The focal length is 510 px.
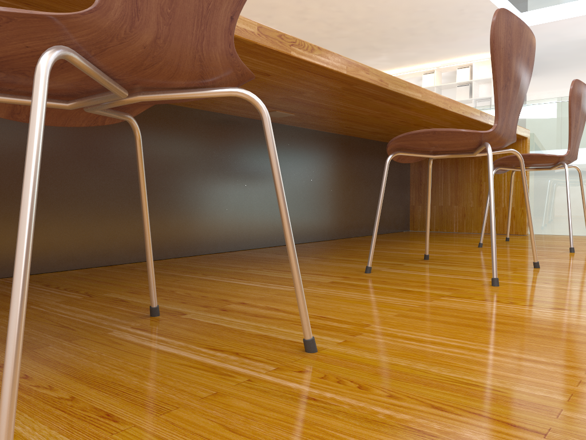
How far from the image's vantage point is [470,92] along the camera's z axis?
9.38 meters

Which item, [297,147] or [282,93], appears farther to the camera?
[297,147]

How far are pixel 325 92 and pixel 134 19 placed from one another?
45.8 inches

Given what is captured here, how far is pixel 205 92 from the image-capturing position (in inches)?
25.6

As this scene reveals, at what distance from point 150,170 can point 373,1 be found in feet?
20.0

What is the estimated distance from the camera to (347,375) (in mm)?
620

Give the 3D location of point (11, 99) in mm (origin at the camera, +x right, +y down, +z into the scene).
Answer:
(-366, -156, 658)

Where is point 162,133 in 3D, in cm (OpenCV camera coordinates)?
(-46, -31, 181)

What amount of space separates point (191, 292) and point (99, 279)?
35 centimetres

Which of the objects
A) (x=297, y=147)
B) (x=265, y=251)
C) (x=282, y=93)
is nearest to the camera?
(x=282, y=93)

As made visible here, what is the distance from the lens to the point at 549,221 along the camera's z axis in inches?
116

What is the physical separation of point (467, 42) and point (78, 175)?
8069 mm

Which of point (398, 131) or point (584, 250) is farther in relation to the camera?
point (398, 131)

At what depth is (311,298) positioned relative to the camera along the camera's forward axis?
1.10 metres

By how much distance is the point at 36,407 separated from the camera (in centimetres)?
53

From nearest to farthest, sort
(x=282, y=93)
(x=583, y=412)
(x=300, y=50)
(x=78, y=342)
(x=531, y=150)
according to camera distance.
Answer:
1. (x=583, y=412)
2. (x=78, y=342)
3. (x=300, y=50)
4. (x=282, y=93)
5. (x=531, y=150)

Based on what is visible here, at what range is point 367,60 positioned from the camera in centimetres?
932

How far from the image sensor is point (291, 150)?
2378 mm

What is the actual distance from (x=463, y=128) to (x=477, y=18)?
5726 millimetres

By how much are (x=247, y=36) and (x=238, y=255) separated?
3.34 feet

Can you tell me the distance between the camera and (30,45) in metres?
0.50

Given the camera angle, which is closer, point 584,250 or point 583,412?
point 583,412

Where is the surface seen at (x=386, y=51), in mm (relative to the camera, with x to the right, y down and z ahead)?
(1620, -2918, 8786)
